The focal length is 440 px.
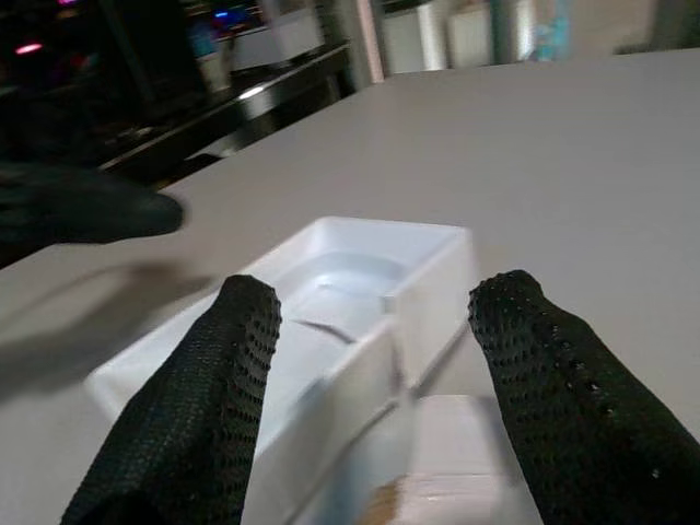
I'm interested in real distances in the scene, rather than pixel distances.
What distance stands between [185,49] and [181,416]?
102.1 cm

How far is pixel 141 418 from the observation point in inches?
2.36

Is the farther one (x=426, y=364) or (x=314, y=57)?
(x=314, y=57)

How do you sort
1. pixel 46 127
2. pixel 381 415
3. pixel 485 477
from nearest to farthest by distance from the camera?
pixel 485 477 → pixel 381 415 → pixel 46 127

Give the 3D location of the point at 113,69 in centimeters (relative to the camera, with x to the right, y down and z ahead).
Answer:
(-47.0, -37.9, 87.9)

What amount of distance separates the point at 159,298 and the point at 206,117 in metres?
0.702

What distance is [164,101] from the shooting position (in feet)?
2.935

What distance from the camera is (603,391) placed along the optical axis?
0.063 metres

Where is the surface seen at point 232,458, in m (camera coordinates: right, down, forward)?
(-0.018, 0.031, 0.068)

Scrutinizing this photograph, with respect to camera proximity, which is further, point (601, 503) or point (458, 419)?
point (458, 419)

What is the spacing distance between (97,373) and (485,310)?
164 mm

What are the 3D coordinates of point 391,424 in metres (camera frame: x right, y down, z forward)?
(0.016, 0.063, 0.168)

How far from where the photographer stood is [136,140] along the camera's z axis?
0.853 m

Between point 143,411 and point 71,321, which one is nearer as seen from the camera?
point 143,411

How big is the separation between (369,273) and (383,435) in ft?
0.308

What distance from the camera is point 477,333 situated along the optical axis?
0.104 metres

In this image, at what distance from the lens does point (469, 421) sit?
0.517ft

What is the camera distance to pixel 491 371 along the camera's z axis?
0.316 ft

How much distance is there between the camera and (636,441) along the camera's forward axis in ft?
0.187

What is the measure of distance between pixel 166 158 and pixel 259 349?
0.882 meters

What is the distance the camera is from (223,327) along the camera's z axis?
77 mm

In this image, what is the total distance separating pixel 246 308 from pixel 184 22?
102.4 centimetres

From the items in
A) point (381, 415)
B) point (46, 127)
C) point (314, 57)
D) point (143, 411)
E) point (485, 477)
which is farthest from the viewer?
point (314, 57)
